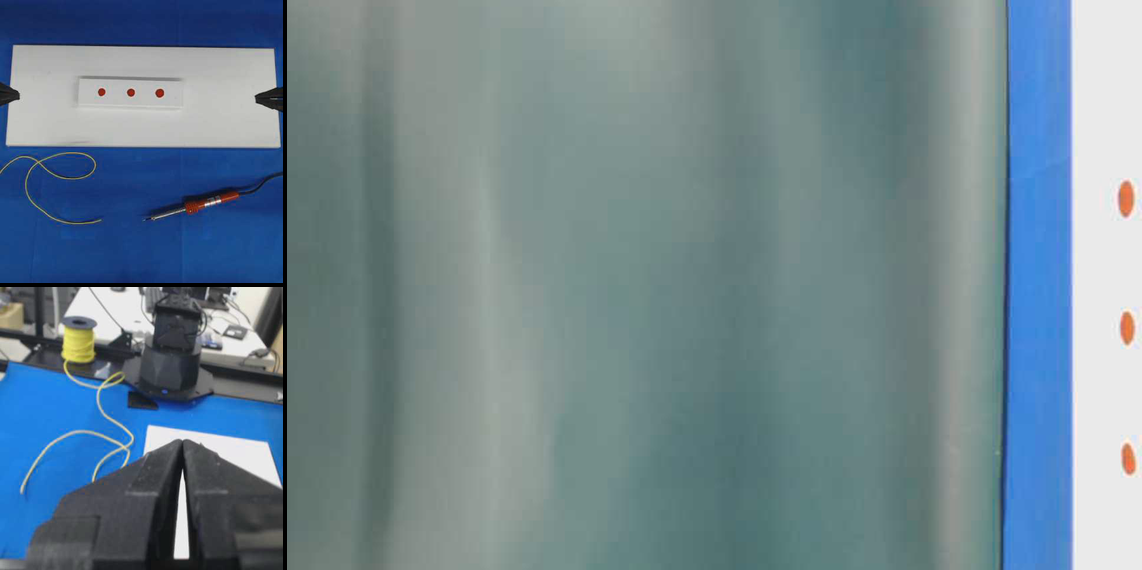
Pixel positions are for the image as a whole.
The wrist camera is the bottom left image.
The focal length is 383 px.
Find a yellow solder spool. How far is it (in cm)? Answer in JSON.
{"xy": [80, 339], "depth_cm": 77.3}
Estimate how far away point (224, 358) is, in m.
1.021
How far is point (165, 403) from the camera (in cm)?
73.1
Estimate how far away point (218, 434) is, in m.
0.652
